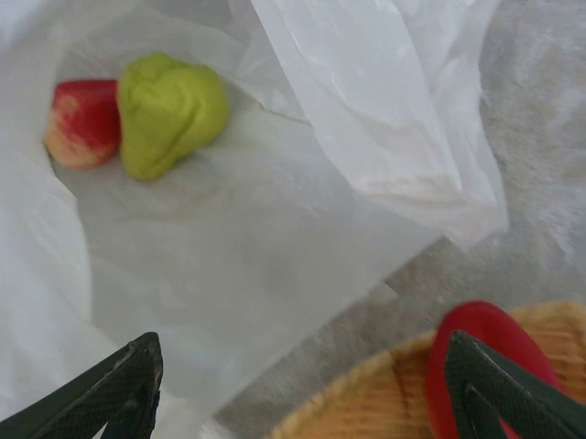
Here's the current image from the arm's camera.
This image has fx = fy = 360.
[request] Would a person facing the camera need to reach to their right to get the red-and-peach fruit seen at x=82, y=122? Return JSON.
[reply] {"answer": "yes"}
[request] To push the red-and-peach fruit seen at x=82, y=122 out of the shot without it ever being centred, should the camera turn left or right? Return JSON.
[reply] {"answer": "right"}
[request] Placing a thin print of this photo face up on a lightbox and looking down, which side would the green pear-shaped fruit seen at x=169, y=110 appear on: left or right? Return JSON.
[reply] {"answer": "left"}
